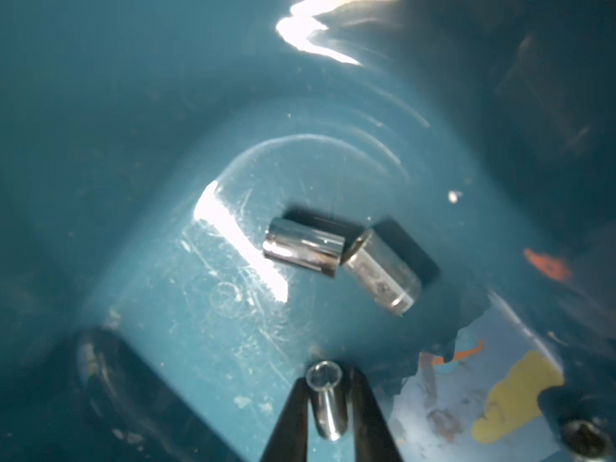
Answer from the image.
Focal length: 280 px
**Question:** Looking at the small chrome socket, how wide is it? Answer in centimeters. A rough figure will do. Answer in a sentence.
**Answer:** The true width of the small chrome socket is 1 centimetre.

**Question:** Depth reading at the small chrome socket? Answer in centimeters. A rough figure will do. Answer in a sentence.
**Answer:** The estimated depth of the small chrome socket from the camera is 9 centimetres.

